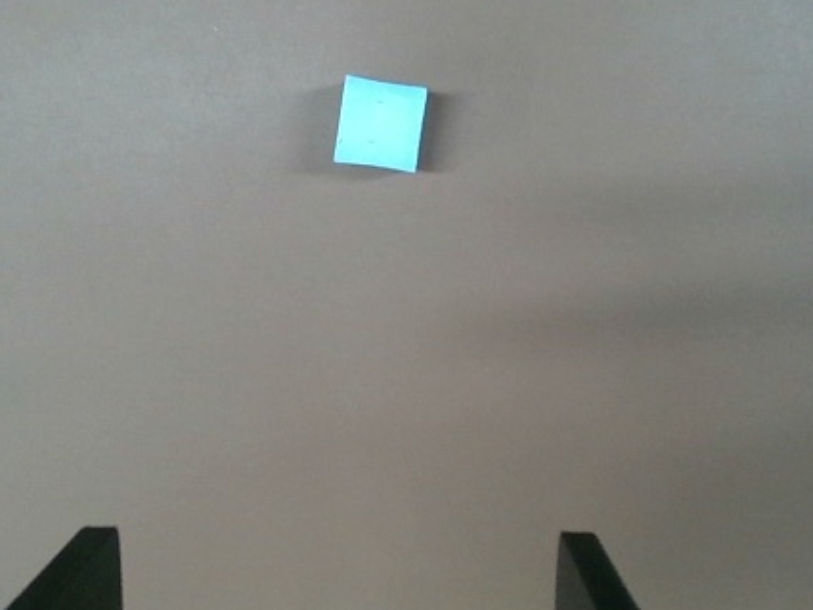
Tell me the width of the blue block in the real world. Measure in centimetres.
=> 5.9 centimeters
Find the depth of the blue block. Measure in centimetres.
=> 52.7 centimeters
